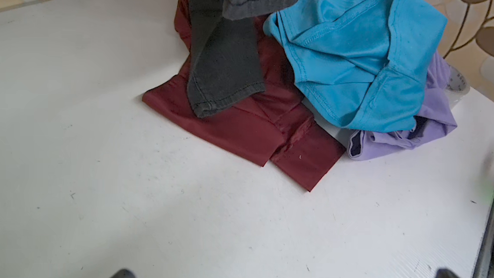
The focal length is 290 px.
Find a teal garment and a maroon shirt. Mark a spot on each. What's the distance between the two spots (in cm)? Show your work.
Teal garment: pixel (359, 38), depth ≈ 44.2 cm
Maroon shirt: pixel (268, 128), depth ≈ 40.7 cm
Difference across the image ≈ 18.4 cm
Depth difference = 44.2 - 40.7 = 3.5 cm
Total distance = √(difference across the image² + depth difference²) = √(18.4² + 3.5²) = 18.7 cm
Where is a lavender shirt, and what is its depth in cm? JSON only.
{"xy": [371, 145], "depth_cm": 43.0}
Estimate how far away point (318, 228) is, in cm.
35.3
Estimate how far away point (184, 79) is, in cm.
43.7
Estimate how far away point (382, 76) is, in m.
0.422
